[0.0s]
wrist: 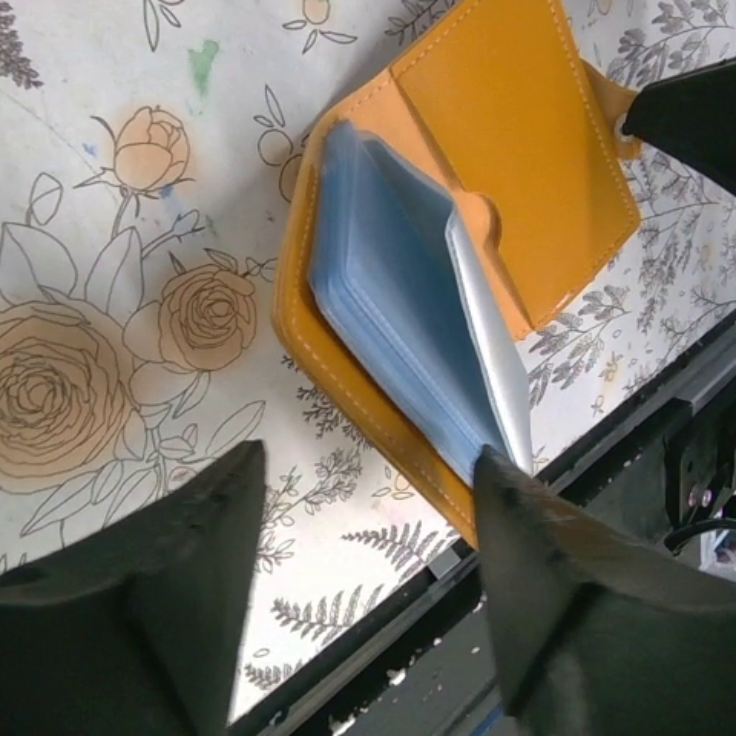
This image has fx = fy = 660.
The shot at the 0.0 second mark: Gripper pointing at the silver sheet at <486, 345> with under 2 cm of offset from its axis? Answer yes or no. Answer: no
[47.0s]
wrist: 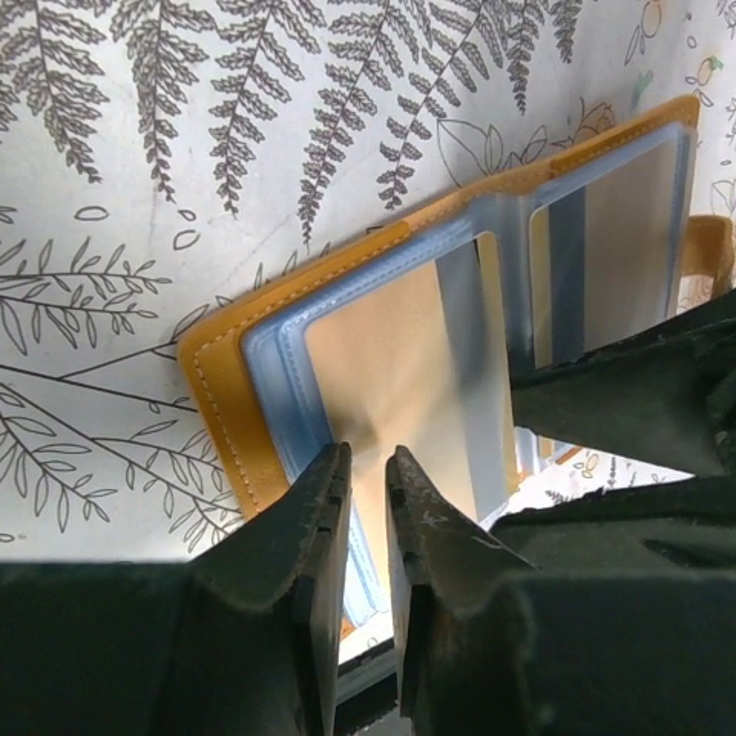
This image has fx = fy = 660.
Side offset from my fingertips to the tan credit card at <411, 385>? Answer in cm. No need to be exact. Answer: right 1
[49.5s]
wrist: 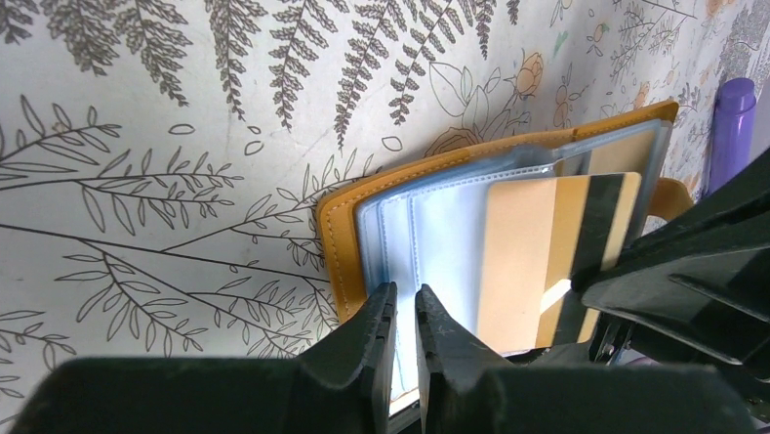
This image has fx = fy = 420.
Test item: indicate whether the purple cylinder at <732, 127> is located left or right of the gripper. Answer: right
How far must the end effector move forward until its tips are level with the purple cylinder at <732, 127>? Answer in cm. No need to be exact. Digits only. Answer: 27
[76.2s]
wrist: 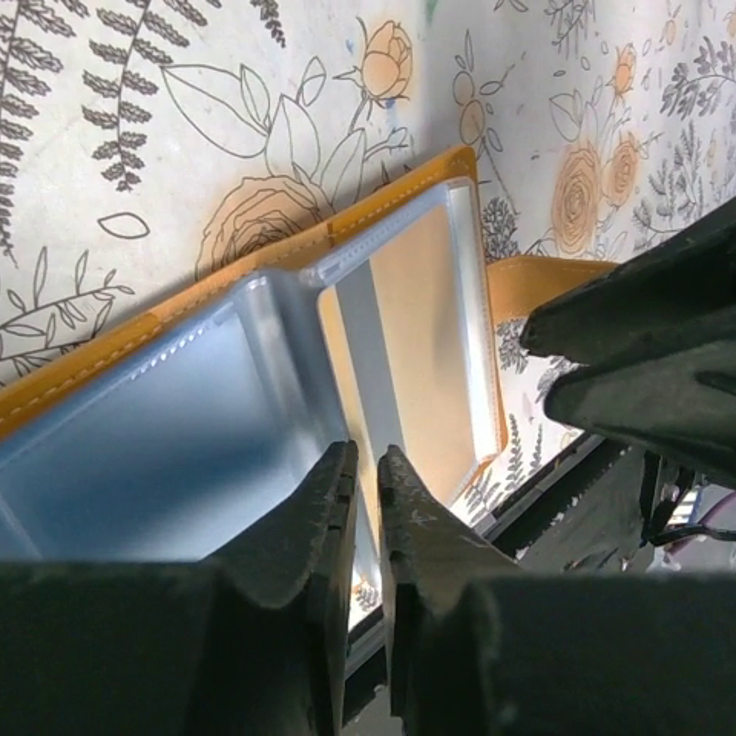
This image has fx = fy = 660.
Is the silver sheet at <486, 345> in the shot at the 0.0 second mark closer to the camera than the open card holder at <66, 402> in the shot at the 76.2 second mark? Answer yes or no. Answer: no
